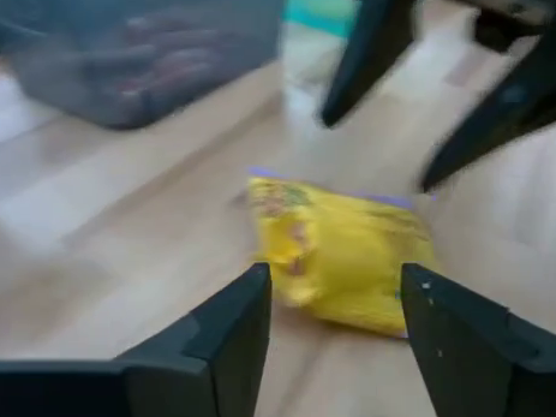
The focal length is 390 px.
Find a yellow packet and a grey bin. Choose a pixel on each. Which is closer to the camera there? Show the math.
Yellow packet: pixel (340, 239), depth ≈ 13.5 cm
Grey bin: pixel (119, 55), depth ≈ 20.0 cm
Depths: 13.5 < 20.0
Closer to the camera: yellow packet
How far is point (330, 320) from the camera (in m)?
0.134
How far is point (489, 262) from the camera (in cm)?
16.4
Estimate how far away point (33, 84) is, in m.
0.240
